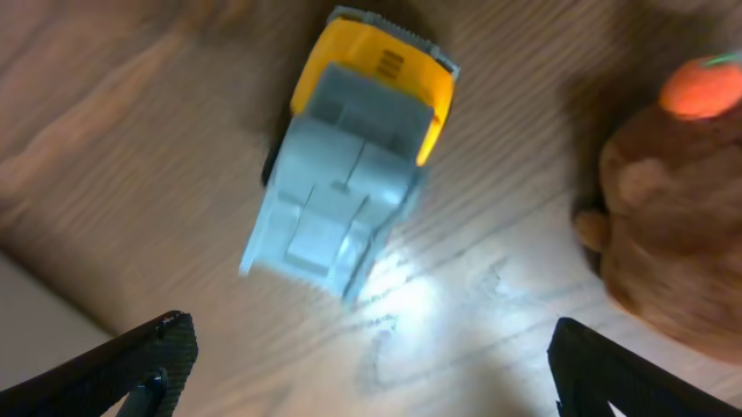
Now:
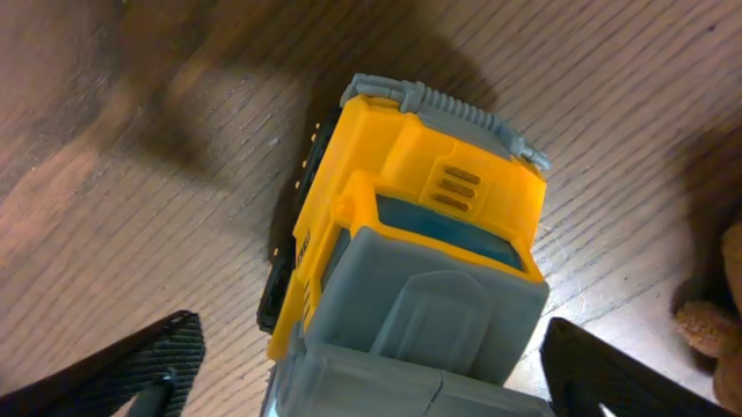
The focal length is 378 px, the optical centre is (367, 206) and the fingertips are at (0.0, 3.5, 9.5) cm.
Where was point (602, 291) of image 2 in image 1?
[518, 199]
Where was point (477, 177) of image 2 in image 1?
[402, 58]
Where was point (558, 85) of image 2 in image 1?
[479, 32]
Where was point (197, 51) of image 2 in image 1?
out of view
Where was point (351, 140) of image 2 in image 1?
[331, 36]
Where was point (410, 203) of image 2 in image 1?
[360, 75]
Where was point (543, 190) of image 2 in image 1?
[449, 80]
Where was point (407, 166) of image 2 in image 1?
[362, 49]
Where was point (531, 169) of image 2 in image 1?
[442, 69]
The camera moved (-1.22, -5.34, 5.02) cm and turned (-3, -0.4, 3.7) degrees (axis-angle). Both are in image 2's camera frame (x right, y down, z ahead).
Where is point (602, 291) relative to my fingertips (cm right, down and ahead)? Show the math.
Same point in image 1: (518, 199)
Lens distortion: small
Corrected for the turn = (518, 199) rotated by (3, 0.4, -3.7) degrees = (520, 169)
Parallax in y = 169 - 291 = -122 px
Pixels from centre = 169 - 206 = -37 px
Depth = (focal length * move down - pixels from centre * move ahead) / parallax = (378 * (-5.34) - (-37) * 5.02) / (-122) = (-2018.52 - (-185.74)) / (-122) = -1832.78 / (-122) = 15.0 cm
Right of the camera = (x - centre x) * depth / focal length = (602 - 367) * 15.0 / 378 = 9.3 cm
Down from the camera = (y - centre y) * depth / focal length = (291 - 206) * 15.0 / 378 = 3.4 cm
From the fingertips = (right, down, depth) - fingertips = (9.3, 3.4, 15.0) - (0.0, 3.5, 9.5) = (9.3, -0.1, 5.5) cm
Between the fingers? no
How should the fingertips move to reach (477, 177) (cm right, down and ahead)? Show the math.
Same point in image 1: (402, 58)
Lens distortion: small
Corrected for the turn = (402, 58) rotated by (3, 0.4, -3.7) degrees = (395, 32)
Parallax in y = 32 - 177 = -145 px
Pixels from centre = 32 - 206 = -174 px
Depth = (focal length * move down - pixels from centre * move ahead) / parallax = (378 * (-5.34) - (-174) * 5.02) / (-145) = (-2018.52 - (-873.48)) / (-145) = -1145.04 / (-145) = 7.9 cm
Right of the camera = (x - centre x) * depth / focal length = (477 - 367) * 7.9 / 378 = 2.3 cm
Down from the camera = (y - centre y) * depth / focal length = (177 - 206) * 7.9 / 378 = -0.6 cm
From the fingertips = (right, down, depth) - fingertips = (2.3, -0.6, 7.9) - (0.0, 3.5, 9.5) = (2.3, -4.1, -1.6) cm
Between the fingers? no
